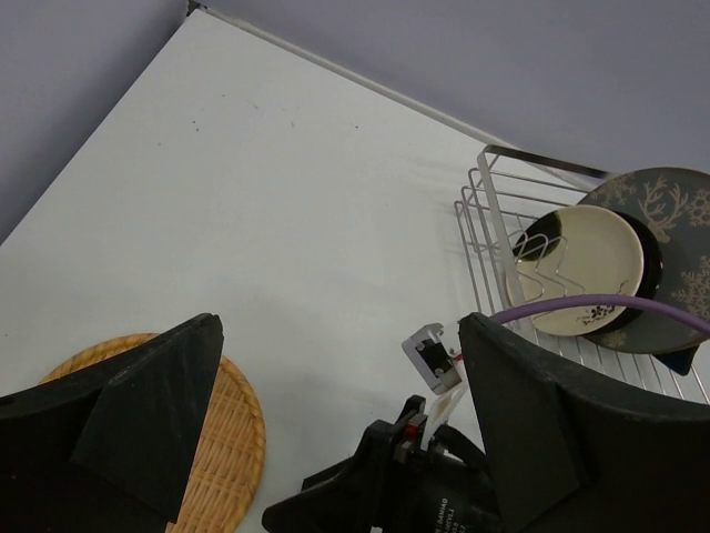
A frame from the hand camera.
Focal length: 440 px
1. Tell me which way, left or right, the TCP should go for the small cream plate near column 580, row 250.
Right.
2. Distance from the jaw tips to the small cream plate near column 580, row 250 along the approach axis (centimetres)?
24.0cm.
